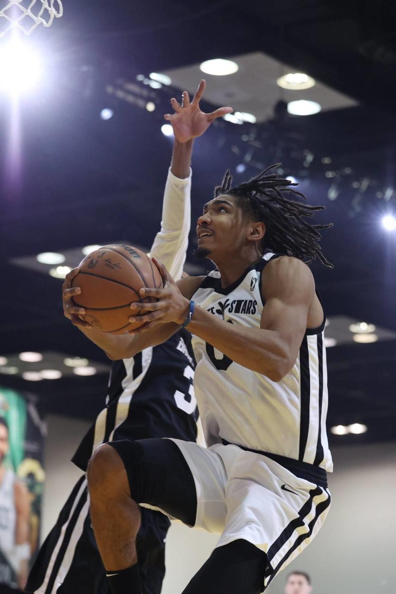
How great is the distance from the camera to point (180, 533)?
53.7 feet

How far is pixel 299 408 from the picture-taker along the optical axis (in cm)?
321

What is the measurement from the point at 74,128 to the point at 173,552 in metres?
10.8

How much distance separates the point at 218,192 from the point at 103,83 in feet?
10.1

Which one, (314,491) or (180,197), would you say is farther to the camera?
(180,197)

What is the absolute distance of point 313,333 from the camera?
3299 mm

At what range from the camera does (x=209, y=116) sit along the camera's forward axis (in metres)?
3.99

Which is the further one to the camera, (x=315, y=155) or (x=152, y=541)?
(x=315, y=155)

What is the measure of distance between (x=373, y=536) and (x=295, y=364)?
13138 millimetres

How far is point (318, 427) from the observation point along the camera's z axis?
326 cm

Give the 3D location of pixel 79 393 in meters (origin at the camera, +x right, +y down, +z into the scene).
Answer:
(-2.00, 1.64, 15.52)

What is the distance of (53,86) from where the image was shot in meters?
6.62

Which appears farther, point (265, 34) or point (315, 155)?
point (315, 155)

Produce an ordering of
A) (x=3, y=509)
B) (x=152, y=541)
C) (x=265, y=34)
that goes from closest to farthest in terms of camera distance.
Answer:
1. (x=152, y=541)
2. (x=265, y=34)
3. (x=3, y=509)

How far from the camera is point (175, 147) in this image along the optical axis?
430 cm

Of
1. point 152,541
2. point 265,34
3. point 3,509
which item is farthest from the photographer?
point 3,509

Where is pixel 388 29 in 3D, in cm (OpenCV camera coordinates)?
(126, -177, 607)

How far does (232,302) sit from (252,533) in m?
0.85

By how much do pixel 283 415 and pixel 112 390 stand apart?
4.23 feet

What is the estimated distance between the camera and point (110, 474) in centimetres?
302

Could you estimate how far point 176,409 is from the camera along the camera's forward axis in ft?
13.6

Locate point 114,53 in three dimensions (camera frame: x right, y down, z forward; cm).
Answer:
(-59, -172, 649)

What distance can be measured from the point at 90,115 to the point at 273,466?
14.3 ft
